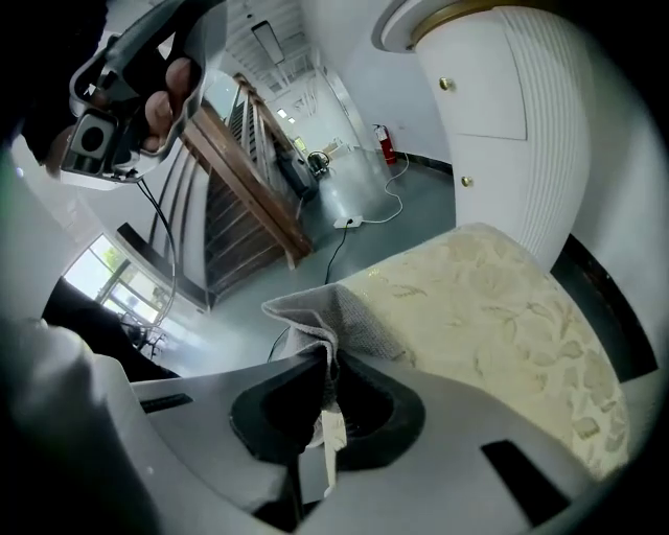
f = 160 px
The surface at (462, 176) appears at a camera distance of 0.290 m.
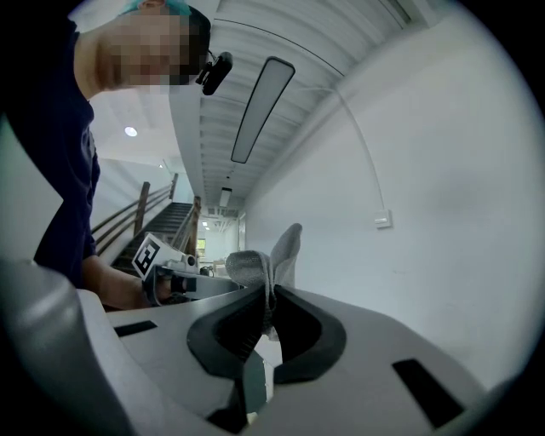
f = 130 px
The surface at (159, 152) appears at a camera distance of 3.229 m.
